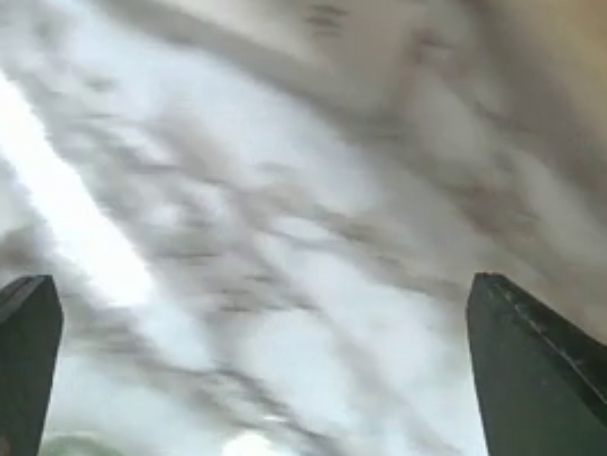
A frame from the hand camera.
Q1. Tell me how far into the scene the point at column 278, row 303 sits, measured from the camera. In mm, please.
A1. 446 millimetres.

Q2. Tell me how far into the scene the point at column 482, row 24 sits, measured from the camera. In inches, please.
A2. 19.6 inches.

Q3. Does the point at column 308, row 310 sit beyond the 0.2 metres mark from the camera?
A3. Yes.

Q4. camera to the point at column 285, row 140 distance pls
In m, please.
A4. 0.465 metres.

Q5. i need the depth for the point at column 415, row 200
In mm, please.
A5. 470 millimetres.

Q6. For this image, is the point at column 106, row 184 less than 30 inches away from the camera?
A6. Yes.

